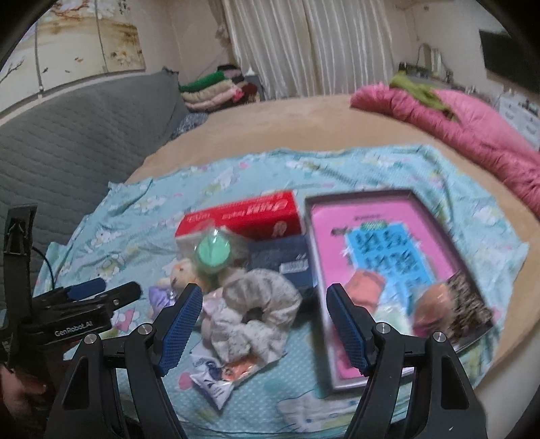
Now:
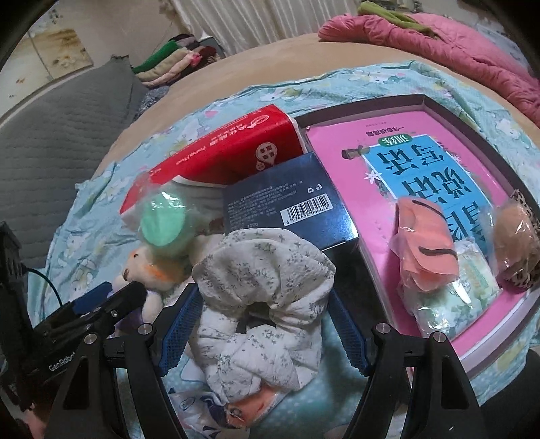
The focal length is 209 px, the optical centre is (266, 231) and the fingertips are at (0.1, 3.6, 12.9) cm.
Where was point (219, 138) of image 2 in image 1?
[254, 209]
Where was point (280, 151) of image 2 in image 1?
[288, 228]
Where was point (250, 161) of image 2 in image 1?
[269, 231]
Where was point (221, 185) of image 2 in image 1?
[249, 239]
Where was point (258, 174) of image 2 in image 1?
[272, 240]
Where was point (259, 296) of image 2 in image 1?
[259, 304]
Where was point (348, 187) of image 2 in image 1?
[327, 255]
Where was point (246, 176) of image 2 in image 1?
[265, 238]
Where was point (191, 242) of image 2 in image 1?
[224, 268]
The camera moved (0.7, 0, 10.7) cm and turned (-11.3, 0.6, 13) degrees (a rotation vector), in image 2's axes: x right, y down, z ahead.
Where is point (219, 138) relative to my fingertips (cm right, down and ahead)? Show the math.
Match in image 1: (254, 209)
Lens distortion: too large to triangulate
Estimated depth ≈ 15.8 cm
Right of the camera ≈ -3.9 cm
Down from the camera ≈ -7.7 cm
Offset = (right, down, depth) - fingertips = (-3.9, -7.7, 15.8) - (0.1, 3.6, 12.9) = (-4.0, -11.3, 2.9) cm
Would closing now pinch that exact spot? no
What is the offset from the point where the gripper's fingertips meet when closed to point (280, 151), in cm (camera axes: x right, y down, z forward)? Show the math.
Match in image 1: (288, 228)
Lens distortion: too large to triangulate
Estimated depth ≈ 14.7 cm
Right of the camera ≈ 1.0 cm
Down from the camera ≈ -5.9 cm
Offset = (right, down, depth) - fingertips = (1.0, -5.9, 14.7) - (0.1, 3.6, 12.9) = (0.9, -9.5, 1.8) cm
Would closing now pinch that exact spot? no
